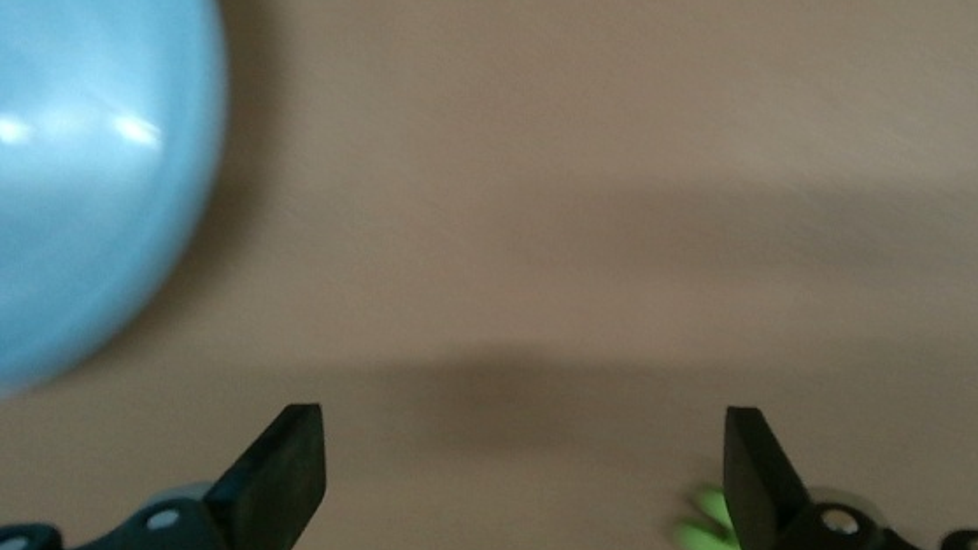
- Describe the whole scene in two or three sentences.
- A shiny, round blue object is partly in view at the upper left, resting on a plain tan surface. Two dark gripper fingers reach in from the bottom corners, and a bit of something bright green shows beside the right one. Most of the surface between them is empty, with some soft shadows across it.
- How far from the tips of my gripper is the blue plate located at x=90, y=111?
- 17.4 cm.
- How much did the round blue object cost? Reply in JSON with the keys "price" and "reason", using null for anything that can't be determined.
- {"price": null, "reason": "The photo doesn't show what it cost."}
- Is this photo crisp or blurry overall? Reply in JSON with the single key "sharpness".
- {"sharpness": "blurry"}
